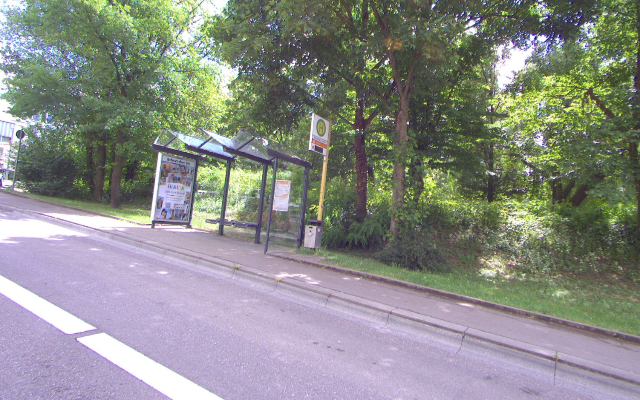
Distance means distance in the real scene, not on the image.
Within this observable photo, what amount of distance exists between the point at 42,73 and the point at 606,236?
18850 millimetres

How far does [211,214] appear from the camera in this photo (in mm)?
17424

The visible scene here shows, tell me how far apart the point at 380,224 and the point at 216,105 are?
1458 cm

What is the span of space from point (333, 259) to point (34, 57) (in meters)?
15.4

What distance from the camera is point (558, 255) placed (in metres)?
10.7

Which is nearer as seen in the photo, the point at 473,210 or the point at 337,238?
the point at 337,238

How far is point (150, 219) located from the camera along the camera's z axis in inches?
546

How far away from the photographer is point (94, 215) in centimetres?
1312

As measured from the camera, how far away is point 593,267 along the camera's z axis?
973 cm

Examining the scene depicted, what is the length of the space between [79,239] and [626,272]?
13.4 m

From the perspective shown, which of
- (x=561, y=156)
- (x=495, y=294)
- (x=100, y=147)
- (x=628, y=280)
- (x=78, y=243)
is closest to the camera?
(x=495, y=294)

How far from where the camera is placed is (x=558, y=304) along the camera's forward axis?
6805mm

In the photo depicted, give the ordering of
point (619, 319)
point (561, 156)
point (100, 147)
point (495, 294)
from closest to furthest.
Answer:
point (619, 319) < point (495, 294) < point (561, 156) < point (100, 147)

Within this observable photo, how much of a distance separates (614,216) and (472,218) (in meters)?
5.41

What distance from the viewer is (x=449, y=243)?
12051 mm

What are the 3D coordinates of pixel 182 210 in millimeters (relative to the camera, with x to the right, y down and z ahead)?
(-4389, 318, 12172)

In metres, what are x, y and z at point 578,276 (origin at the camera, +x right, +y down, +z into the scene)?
(6.80, 1.94, 9.50)

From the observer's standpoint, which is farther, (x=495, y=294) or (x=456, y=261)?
(x=456, y=261)

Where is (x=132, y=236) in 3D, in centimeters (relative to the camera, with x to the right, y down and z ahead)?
(-445, 83, 906)

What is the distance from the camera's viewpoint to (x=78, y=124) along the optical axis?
16.4 metres

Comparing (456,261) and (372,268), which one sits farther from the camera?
(456,261)

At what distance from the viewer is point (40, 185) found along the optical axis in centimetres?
1872

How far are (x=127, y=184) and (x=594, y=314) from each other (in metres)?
22.5
